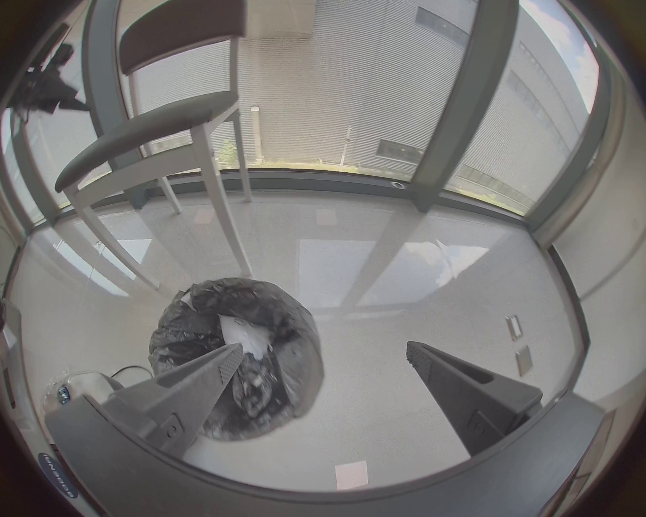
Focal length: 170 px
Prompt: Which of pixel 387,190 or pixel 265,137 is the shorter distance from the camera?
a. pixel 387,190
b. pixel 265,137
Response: b.

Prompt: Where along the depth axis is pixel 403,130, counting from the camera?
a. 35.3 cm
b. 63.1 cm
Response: b.

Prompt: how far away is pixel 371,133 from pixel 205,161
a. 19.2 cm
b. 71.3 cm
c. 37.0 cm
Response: b.

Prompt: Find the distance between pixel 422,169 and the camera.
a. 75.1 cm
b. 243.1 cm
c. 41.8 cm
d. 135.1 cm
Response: a.

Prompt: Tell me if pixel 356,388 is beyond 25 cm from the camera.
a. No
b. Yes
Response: b.

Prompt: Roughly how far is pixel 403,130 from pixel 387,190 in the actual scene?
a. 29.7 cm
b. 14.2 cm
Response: a.

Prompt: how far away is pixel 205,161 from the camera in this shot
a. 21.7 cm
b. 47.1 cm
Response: a.

